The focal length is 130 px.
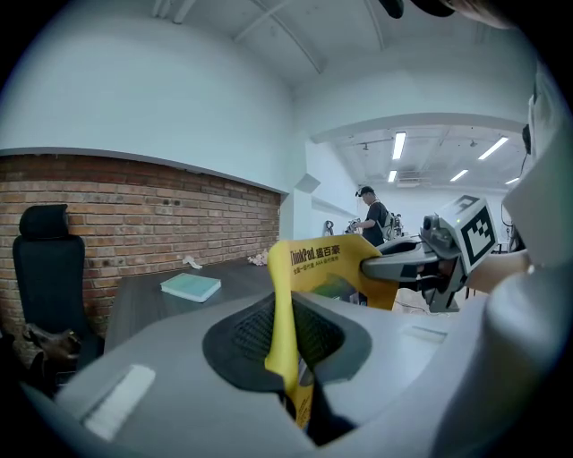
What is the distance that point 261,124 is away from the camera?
1.137 meters

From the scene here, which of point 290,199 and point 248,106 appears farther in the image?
point 290,199

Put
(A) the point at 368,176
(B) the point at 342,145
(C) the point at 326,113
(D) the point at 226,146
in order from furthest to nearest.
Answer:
(A) the point at 368,176 > (B) the point at 342,145 > (C) the point at 326,113 > (D) the point at 226,146

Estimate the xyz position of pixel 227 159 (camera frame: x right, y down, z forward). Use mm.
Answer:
(-413, -497, 895)

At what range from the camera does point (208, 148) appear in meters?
0.765

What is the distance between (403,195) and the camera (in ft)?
15.428

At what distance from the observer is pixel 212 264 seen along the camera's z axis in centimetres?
94.6

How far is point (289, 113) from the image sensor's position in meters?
1.514

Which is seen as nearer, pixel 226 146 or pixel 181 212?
pixel 181 212

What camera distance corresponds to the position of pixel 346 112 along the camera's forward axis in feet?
3.926

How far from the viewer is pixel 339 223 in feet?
12.284

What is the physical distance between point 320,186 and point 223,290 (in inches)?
84.58

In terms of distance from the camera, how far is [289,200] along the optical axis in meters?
1.535

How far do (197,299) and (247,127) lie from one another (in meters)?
1.291

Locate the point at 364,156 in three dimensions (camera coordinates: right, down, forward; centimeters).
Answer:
(253.3, -223.6, 360.4)

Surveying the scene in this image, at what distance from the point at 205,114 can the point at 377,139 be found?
384.4 centimetres

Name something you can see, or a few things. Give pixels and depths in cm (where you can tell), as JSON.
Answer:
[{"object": "person", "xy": [371, 220], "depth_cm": 170.0}, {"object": "notebook", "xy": [190, 287], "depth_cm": 50.1}, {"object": "counter", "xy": [151, 304]}]

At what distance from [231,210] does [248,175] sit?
12.72 inches
